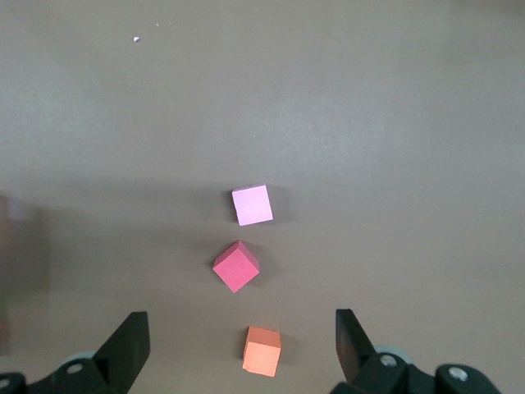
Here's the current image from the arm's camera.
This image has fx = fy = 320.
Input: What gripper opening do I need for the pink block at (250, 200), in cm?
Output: around 5.9 centimeters
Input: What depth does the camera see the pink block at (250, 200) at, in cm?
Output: around 54.5 centimeters
